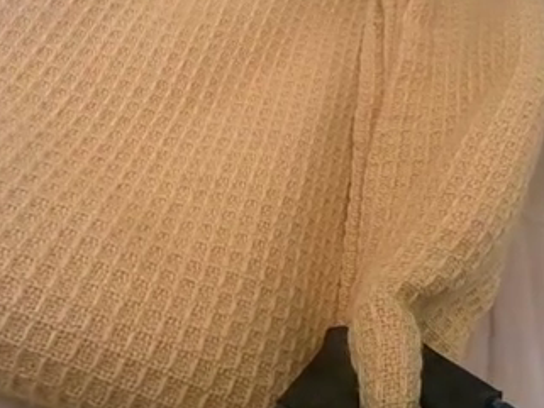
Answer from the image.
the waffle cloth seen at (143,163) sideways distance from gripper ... 4 centimeters to the left.
